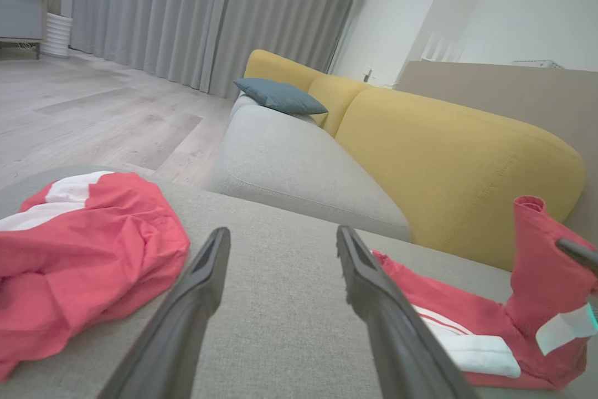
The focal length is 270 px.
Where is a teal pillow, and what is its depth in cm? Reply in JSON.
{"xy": [282, 97], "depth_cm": 162.4}
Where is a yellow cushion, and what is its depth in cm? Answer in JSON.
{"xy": [454, 158], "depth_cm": 72.6}
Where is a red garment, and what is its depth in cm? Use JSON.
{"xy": [58, 269], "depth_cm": 18.2}
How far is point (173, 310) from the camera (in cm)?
6.8
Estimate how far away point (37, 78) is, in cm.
176.3
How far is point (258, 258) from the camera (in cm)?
32.1
